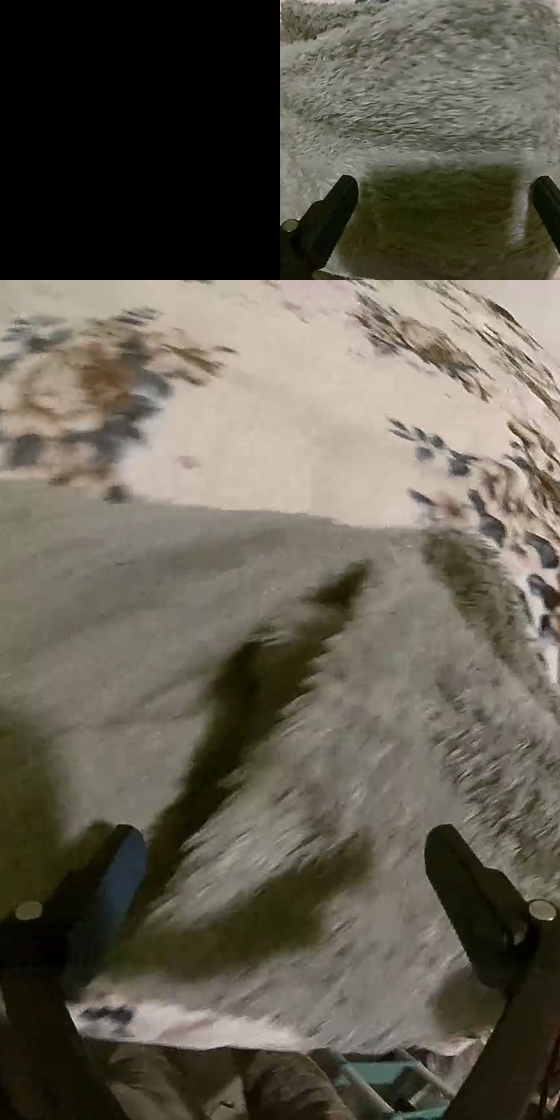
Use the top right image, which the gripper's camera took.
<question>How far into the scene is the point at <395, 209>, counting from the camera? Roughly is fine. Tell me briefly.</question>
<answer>Approximately 14 cm.</answer>
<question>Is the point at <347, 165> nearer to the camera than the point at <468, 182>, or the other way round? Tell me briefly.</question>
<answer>It's the point at <468, 182>.</answer>
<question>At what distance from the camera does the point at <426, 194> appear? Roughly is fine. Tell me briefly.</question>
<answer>Looks like 13 cm.</answer>
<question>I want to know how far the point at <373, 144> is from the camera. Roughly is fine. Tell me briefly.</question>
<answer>It's 14 cm away.</answer>
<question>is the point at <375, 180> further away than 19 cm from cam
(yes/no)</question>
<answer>No</answer>
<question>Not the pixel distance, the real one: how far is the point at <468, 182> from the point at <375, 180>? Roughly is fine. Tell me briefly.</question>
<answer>About 6 cm, straight-line.</answer>
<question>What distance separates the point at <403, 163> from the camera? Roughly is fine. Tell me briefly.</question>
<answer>14 cm from the camera.</answer>
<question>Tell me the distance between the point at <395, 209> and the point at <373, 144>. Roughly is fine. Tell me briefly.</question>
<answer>Roughly 4 cm.</answer>
